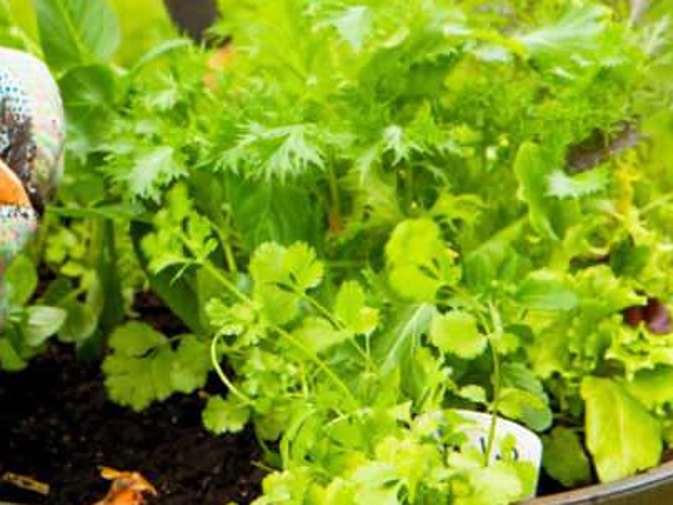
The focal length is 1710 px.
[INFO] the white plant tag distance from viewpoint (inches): 31.8
